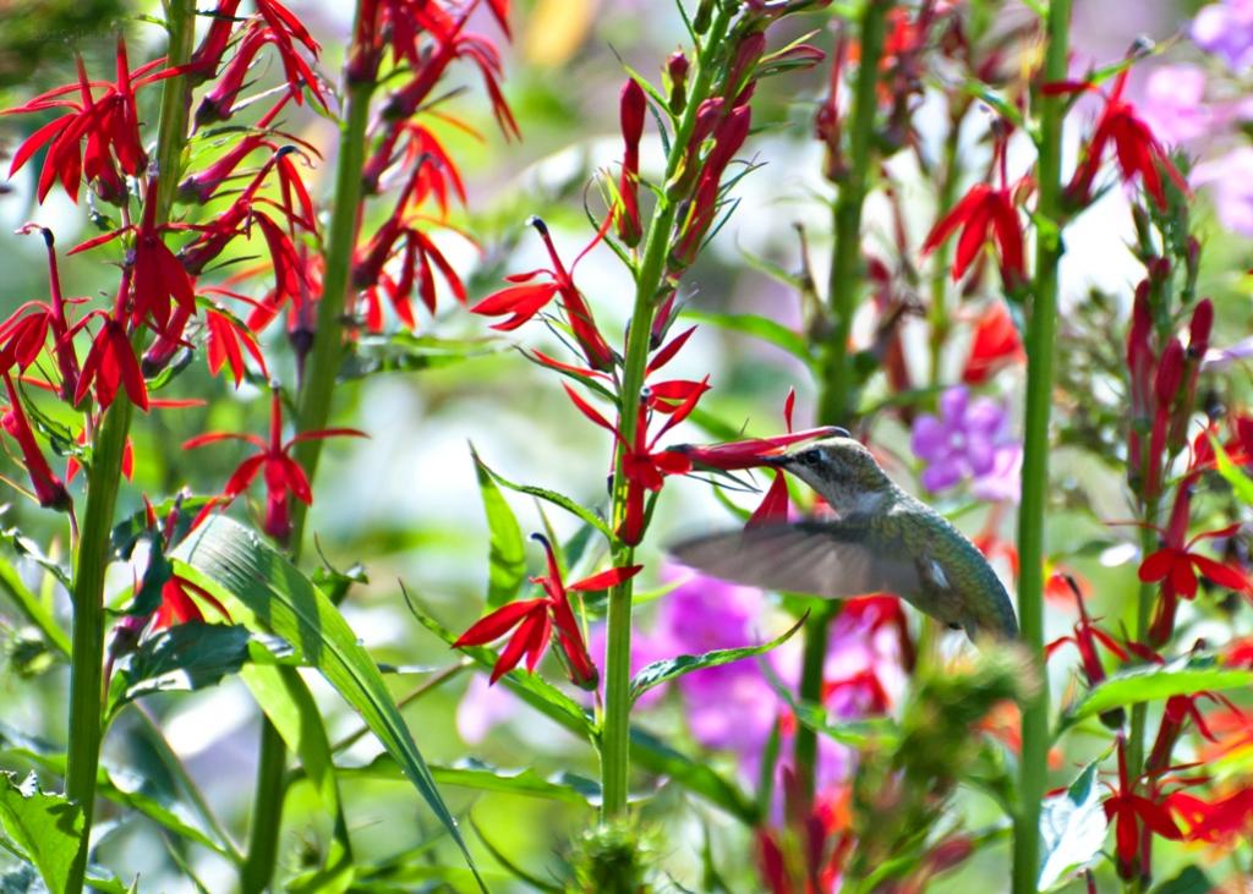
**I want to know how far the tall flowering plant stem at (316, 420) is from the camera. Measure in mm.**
Maybe 602 mm.

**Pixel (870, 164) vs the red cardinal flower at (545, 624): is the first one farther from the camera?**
yes

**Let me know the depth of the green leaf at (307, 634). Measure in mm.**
The green leaf at (307, 634) sits about 516 mm away.

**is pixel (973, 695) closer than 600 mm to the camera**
yes

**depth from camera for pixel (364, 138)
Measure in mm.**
I'd say 594 mm.

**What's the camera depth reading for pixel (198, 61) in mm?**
Around 514 mm.

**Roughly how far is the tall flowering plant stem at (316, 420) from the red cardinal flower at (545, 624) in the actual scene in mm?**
Straight line: 104 mm.

